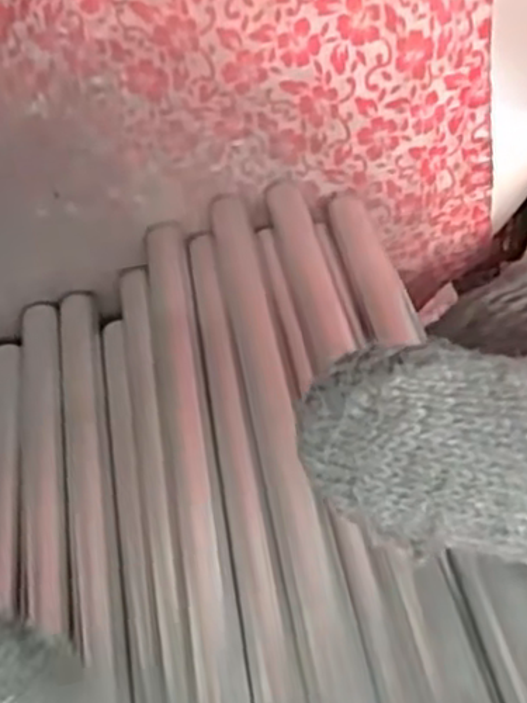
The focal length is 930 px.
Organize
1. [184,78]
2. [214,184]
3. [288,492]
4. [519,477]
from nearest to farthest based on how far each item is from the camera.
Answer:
[519,477], [288,492], [184,78], [214,184]

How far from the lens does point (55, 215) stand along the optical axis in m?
0.213

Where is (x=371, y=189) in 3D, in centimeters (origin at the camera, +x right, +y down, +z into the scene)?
(2.5, -3.7, 21.6)

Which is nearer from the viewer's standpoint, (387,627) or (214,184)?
(387,627)

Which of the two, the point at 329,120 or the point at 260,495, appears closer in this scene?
the point at 260,495

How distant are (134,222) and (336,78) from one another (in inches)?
2.24

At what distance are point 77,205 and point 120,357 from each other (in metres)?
0.037

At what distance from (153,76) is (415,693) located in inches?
5.31

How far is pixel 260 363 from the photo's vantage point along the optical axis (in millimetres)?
177

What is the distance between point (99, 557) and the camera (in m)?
0.166

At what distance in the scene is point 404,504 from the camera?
0.364 ft

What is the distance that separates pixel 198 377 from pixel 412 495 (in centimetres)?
8.0

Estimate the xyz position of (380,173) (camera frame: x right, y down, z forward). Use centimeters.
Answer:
(2.7, -4.0, 21.3)

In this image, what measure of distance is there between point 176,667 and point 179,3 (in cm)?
12.3

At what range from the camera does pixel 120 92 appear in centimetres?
19.8

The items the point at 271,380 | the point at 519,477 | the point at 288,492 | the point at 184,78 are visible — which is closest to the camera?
the point at 519,477

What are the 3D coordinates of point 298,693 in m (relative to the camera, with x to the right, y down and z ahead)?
(0.005, 0.048, 0.127)

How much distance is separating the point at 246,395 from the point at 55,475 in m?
0.042

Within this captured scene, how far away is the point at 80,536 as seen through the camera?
17.1 cm

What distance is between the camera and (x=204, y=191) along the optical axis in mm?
218

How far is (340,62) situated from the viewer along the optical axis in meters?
0.197

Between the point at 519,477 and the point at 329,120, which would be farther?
the point at 329,120

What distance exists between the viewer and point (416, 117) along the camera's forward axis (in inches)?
8.10
